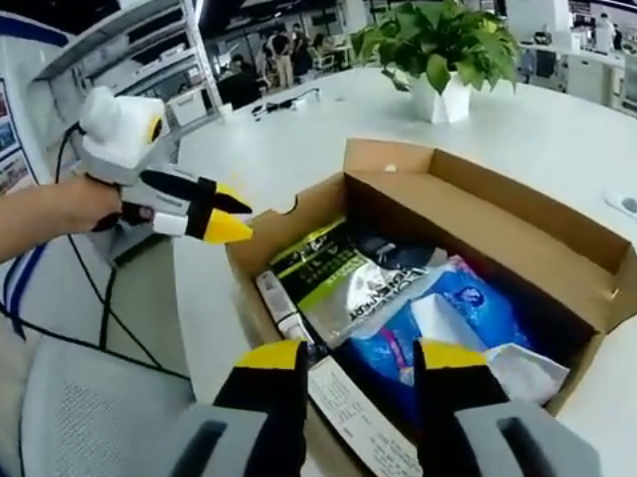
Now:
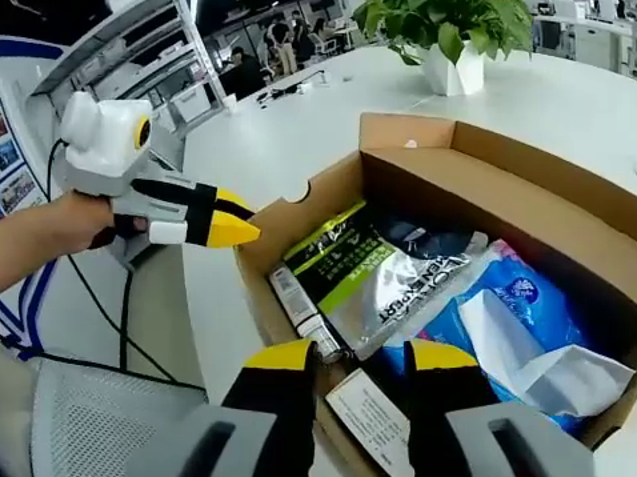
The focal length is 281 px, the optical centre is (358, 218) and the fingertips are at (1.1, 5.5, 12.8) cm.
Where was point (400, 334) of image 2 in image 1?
[366, 329]
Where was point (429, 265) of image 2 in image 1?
[395, 275]
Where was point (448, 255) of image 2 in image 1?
[412, 266]
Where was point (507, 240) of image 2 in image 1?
[463, 256]
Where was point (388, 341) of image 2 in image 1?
[354, 334]
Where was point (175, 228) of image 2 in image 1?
[176, 221]
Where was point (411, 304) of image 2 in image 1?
[377, 306]
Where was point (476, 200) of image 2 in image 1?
[439, 221]
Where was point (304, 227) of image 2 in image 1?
[290, 236]
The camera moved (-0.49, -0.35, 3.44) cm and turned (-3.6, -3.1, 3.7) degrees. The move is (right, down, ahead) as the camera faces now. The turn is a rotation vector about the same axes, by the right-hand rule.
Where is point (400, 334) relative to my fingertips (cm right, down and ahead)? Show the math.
Same point in image 1: (366, 329)
Lens distortion: small
Without the rotation = (366, 329) rotated by (3.6, 3.1, -3.7) degrees = (387, 308)
Parallax in y = 308 - 334 = -26 px
Pixels from centre = 308 - 218 = 90 px
Depth = (focal length * move down - pixels from centre * move ahead) / parallax = (281 * (-0.35) - 90 * 3.44) / (-26) = (-98.35 - 309.6) / (-26) = -407.95 / (-26) = 15.7 cm
Right of the camera ≈ 2.5 cm
Down from the camera ≈ 6.9 cm
Offset = (right, down, depth) - fingertips = (2.5, 6.9, 15.7) - (1.1, 5.5, 12.8) = (1.4, 1.4, 2.9) cm
Between the fingers? no
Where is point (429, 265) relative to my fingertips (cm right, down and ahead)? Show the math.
Same point in image 1: (395, 275)
Lens distortion: small
Without the rotation = (395, 275) rotated by (3.6, 3.1, -3.7) degrees = (413, 254)
Parallax in x = 413 - 429 = -16 px
Pixels from centre = 413 - 358 = 55 px
Depth = (focal length * move right - pixels from centre * move ahead) / parallax = (281 * (-0.49) - 55 * 3.44) / (-16) = (-137.69 - 189.2) / (-16) = -326.89 / (-16) = 20.4 cm
Right of the camera ≈ 5.3 cm
Down from the camera ≈ 3.5 cm
Offset = (right, down, depth) - fingertips = (5.3, 3.5, 20.4) - (1.1, 5.5, 12.8) = (4.2, -2.0, 7.6) cm
Between the fingers? no
